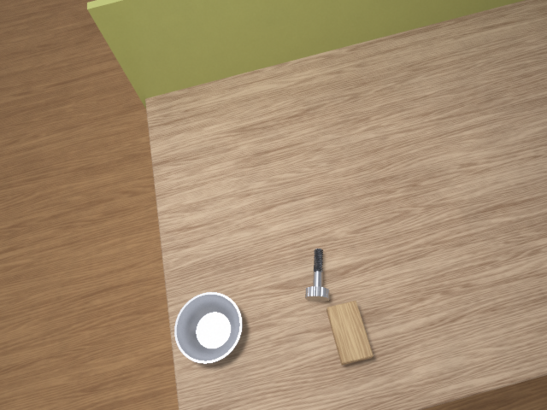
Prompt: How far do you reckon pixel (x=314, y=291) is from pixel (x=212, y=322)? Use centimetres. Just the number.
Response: 17.7

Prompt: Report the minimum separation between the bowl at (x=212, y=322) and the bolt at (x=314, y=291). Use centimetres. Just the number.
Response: 10.5

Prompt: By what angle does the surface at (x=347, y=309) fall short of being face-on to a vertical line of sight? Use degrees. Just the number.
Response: 0

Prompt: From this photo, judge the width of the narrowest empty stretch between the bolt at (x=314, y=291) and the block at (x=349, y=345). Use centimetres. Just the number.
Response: 1.3

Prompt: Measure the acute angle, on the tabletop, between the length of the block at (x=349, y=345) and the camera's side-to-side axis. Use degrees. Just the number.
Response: 78

